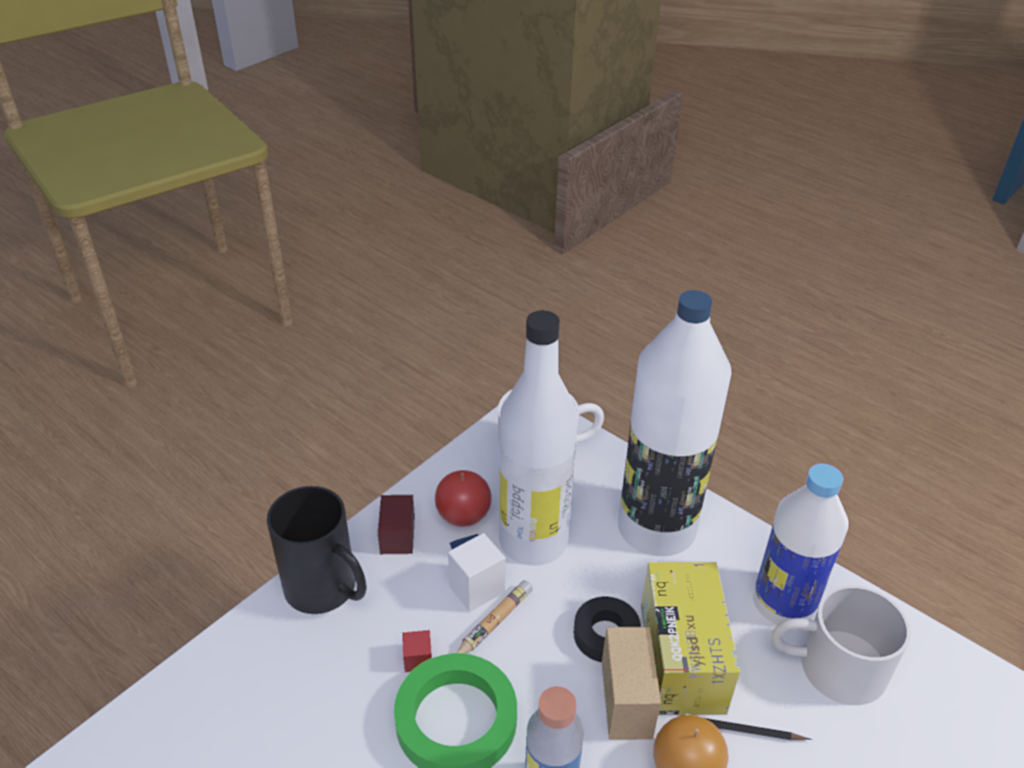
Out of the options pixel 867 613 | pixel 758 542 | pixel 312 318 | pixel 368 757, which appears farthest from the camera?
pixel 312 318

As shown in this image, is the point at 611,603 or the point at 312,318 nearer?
the point at 611,603

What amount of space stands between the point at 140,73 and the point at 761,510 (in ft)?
8.696

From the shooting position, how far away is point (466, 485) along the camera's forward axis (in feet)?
3.438

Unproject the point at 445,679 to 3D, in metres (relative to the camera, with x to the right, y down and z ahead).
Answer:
(-0.063, 0.280, 0.924)

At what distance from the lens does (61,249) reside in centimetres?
228.4

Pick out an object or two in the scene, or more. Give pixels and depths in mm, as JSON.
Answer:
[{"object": "mug", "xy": [319, 561], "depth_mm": 938}]

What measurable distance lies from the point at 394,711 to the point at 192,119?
5.323 ft

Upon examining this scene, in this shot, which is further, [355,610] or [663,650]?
[355,610]

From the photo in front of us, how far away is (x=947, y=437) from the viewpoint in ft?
6.776

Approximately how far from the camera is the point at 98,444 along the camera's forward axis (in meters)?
2.017

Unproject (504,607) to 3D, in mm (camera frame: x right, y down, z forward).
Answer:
(-8, 225, 982)

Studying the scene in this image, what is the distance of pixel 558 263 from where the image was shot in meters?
2.533

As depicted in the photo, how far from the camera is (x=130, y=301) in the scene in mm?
2387

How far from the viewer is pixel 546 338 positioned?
0.864m

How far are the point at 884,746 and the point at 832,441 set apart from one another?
1227 millimetres

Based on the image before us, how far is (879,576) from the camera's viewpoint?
178.8cm

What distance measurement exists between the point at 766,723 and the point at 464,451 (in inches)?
18.01
